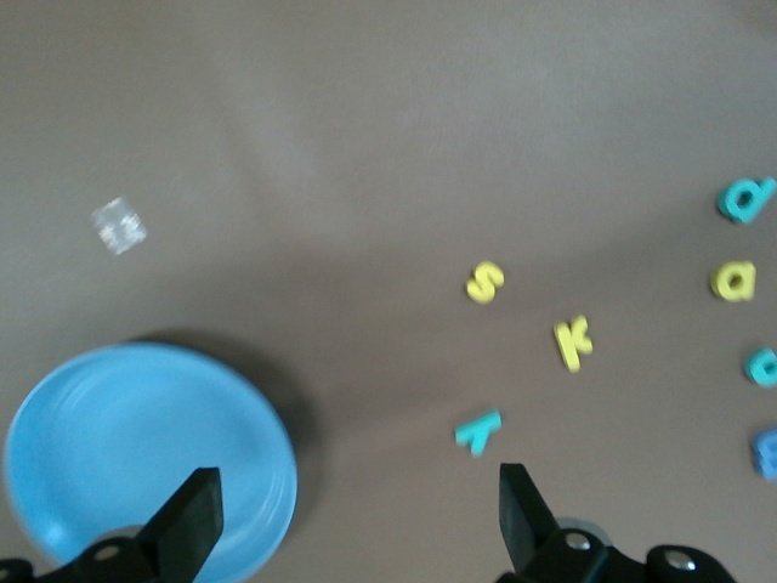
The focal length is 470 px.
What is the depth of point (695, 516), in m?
0.369
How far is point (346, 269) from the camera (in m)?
0.319
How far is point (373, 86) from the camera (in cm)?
29.2
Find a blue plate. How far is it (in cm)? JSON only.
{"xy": [112, 431], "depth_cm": 33.5}
